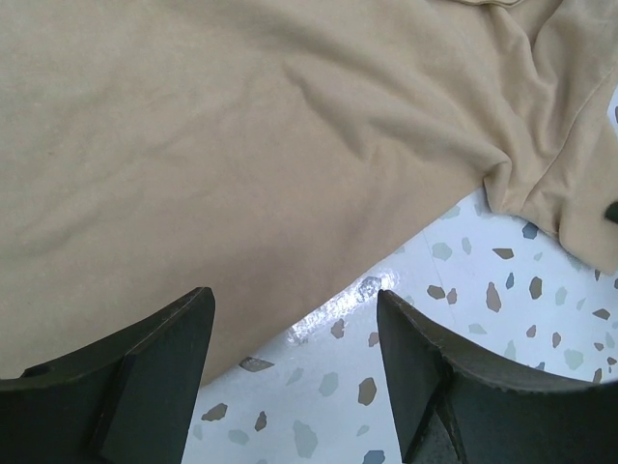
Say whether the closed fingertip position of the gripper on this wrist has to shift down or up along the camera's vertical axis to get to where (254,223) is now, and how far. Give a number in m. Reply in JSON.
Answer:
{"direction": "up", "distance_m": 0.031}

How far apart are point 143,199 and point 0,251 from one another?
64 millimetres

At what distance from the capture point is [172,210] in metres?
0.191

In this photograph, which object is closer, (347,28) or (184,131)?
(184,131)

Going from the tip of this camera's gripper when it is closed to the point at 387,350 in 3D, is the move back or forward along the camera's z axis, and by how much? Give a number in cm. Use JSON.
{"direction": "back", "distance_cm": 1.8}

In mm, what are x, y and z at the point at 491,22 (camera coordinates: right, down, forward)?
(125, -150, 264)

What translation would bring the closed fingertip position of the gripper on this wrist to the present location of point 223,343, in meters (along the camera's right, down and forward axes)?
(-0.040, 0.032, 0.047)

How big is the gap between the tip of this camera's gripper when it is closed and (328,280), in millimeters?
68

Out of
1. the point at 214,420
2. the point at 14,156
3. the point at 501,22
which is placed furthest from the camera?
the point at 501,22

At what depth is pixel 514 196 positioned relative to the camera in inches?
10.40

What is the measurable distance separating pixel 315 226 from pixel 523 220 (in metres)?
0.158

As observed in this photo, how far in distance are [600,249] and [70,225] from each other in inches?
14.03

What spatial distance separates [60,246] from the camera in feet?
0.574

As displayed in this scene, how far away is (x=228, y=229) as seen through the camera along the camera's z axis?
0.651 ft

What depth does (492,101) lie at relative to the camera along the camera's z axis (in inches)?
10.08

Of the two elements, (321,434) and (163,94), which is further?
(321,434)

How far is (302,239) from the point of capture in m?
0.211

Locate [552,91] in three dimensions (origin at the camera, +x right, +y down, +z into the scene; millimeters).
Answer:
(180, -109, 281)

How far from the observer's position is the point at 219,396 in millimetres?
195

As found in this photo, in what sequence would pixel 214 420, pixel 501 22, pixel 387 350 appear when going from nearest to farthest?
pixel 387 350 → pixel 214 420 → pixel 501 22

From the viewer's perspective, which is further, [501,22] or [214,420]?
[501,22]

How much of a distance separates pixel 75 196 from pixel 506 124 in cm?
26.8

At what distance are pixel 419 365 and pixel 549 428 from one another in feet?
0.148

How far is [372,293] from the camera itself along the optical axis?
0.742 feet

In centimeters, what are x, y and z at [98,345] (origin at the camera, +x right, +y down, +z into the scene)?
(-5.1, 2.6, 8.8)

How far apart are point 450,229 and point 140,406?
0.210m

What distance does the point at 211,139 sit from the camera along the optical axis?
0.198 meters
